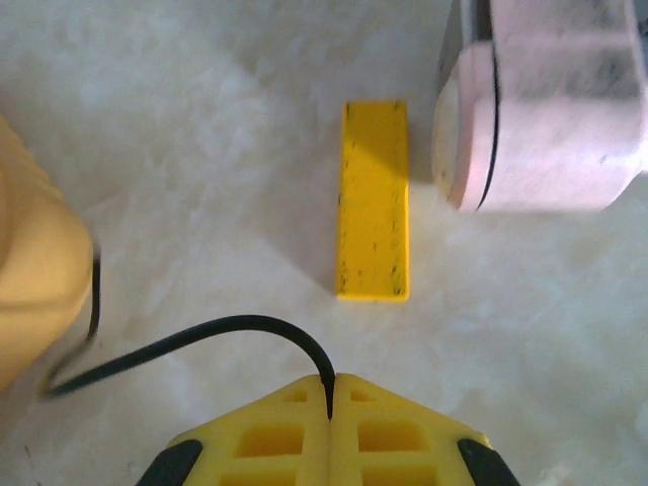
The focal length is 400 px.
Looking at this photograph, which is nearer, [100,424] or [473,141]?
[473,141]

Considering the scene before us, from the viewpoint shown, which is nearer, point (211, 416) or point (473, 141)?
point (473, 141)

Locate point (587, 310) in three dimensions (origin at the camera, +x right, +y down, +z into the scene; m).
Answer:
(0.108, 0.026, 0.161)

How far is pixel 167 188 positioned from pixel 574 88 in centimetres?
17.7

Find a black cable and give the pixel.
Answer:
(203,331)

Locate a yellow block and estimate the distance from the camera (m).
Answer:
[374, 199], 0.169 m

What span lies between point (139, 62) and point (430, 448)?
0.245 m

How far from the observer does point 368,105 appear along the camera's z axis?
0.182m

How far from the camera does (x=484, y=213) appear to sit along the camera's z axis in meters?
0.177

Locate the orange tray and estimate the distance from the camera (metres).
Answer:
(35, 274), 0.155 metres

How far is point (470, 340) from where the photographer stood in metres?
0.163

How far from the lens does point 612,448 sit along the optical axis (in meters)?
0.147

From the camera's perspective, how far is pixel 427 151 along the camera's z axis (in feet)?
0.620

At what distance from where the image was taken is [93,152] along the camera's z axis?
0.693 feet

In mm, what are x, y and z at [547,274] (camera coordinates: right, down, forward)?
(94, 12, 167)

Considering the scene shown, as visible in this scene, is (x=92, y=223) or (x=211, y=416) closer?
(x=211, y=416)

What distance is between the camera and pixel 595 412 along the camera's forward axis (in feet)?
0.495

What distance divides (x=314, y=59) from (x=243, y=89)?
4.1cm

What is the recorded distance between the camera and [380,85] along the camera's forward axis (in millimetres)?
202

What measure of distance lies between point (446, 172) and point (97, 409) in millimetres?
178
